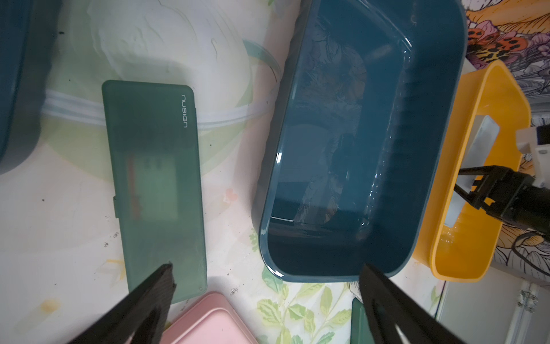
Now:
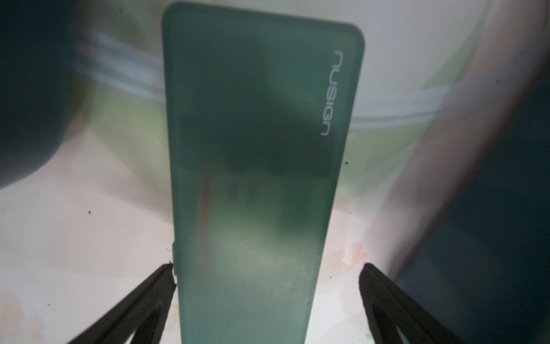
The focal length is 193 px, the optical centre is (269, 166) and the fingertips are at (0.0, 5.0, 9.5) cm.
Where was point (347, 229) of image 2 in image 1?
[221, 181]
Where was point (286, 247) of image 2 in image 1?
[181, 190]
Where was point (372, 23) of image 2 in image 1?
[204, 82]
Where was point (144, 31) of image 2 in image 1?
[84, 90]
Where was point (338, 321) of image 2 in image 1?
[232, 243]
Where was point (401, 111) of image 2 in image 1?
[230, 117]
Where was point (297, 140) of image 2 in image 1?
[175, 131]
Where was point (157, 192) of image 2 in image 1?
[96, 178]
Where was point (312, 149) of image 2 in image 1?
[183, 134]
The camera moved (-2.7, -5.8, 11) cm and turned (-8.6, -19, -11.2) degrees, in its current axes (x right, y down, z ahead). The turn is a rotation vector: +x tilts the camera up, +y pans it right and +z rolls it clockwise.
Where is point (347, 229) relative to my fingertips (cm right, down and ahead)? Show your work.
In image 1: (221, 181)
Lens distortion: small
With the camera's turn undone = (221, 181) rotated by (8.6, 19, 11.2) degrees = (287, 149)
Disparity in y = 149 - 229 = -80 px
Pixels from centre = 149 - 166 = -17 px
Depth = (focal length * move down - pixels from centre * move ahead) / disparity = (193 * (-5.8) - (-17) * 11) / (-80) = (-1119.4 - (-187)) / (-80) = -932.4 / (-80) = 11.7 cm
Right of the camera ~ 4.8 cm
Down from the camera ~ 3.6 cm
From the fingertips = (right, down, depth) - fingertips = (4.8, 3.6, 11.7) - (0.0, 5.0, 9.5) = (4.8, -1.4, 2.2) cm
Between the fingers? no
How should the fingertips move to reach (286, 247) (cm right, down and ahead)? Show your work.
In image 1: (181, 190)
Lens distortion: small
With the camera's turn undone = (181, 190) rotated by (8.6, 19, 11.2) degrees = (250, 150)
Disparity in y = 150 - 247 = -97 px
Pixels from centre = 150 - 166 = -16 px
Depth = (focal length * move down - pixels from centre * move ahead) / disparity = (193 * (-5.8) - (-16) * 11) / (-97) = (-1119.4 - (-176)) / (-97) = -943.4 / (-97) = 9.7 cm
Right of the camera ~ 0.9 cm
Down from the camera ~ 3.8 cm
From the fingertips = (right, down, depth) - fingertips = (0.9, 3.8, 9.7) - (0.0, 5.0, 9.5) = (0.9, -1.2, 0.2) cm
Between the fingers? maybe
